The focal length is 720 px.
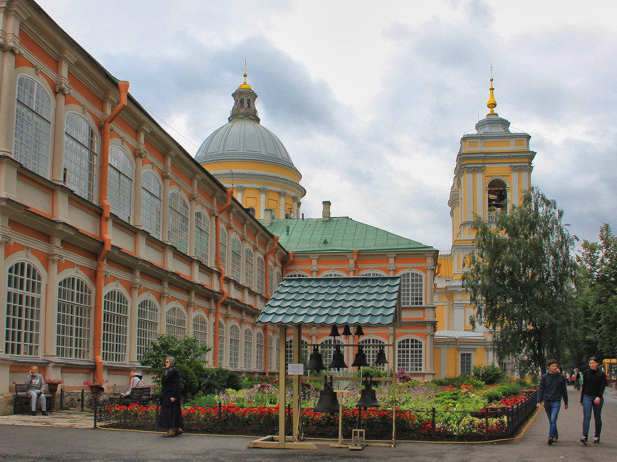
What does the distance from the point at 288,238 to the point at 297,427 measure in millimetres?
34591

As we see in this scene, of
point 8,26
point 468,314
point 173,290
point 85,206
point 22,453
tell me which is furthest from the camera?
point 468,314

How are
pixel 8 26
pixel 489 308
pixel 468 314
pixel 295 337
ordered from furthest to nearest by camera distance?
pixel 468 314, pixel 489 308, pixel 8 26, pixel 295 337

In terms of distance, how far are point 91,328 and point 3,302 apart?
4.19m

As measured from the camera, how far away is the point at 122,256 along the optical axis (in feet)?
68.0

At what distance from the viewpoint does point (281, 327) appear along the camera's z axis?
1165cm

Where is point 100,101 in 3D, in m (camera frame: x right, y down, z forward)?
(-5.91, -3.68, 20.64)

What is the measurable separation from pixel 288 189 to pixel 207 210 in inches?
1002

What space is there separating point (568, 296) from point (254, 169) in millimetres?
26289

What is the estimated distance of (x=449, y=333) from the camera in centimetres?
4935

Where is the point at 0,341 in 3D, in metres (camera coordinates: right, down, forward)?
(-6.49, 2.32, 15.26)

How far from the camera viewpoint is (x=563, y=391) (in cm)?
1335

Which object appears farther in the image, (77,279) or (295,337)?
(77,279)

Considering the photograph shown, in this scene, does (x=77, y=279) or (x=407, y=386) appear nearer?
(x=77, y=279)

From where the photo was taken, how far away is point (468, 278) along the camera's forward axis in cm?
3697

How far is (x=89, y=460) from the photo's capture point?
9.41 m

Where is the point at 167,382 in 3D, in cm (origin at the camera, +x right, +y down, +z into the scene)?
(-253, 271, 1294)

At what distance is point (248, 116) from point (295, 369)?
166ft

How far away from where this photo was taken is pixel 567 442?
515 inches

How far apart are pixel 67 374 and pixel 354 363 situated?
8733 millimetres

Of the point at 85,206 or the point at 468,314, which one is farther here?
the point at 468,314

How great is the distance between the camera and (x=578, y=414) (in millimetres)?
21705

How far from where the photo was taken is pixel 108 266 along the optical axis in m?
20.2
